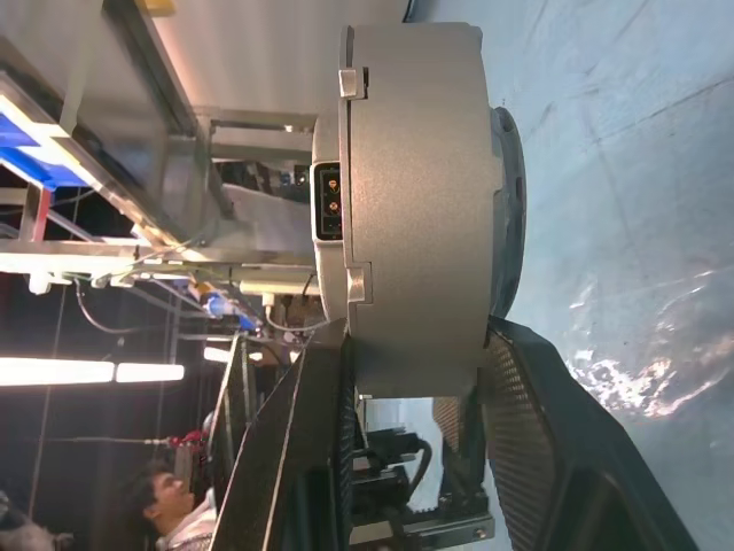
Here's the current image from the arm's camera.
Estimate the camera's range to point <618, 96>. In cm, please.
21.7 cm, roughly.
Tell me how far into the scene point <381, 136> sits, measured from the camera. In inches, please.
It's about 3.2 in away.
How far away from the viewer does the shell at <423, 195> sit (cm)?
About 8.0 cm.
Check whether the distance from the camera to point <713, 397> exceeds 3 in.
yes
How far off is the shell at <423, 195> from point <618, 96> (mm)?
About 192 mm apart.
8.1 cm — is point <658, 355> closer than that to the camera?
no
